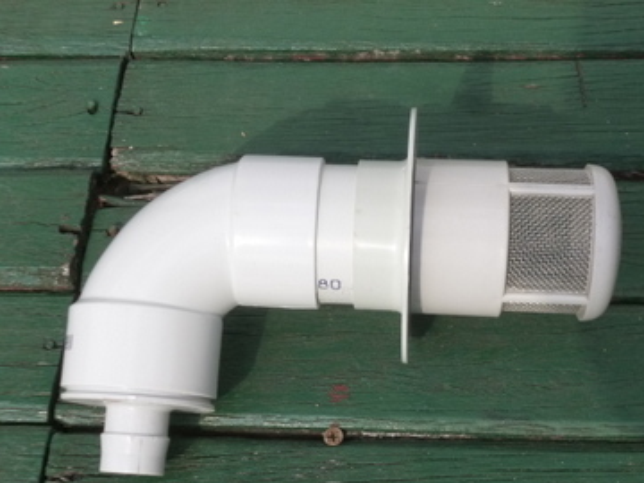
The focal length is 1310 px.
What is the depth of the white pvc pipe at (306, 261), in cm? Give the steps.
Edges: (60, 387), (616, 187)
Real size ≈ 32.0 cm
Size in pixels = √((616 − 60)² + (387 − 187)²) = 591 px
Depth = focal length × real size ÷ size in pixels = 1310 × 32.0 ÷ 591 = 70.9 cm
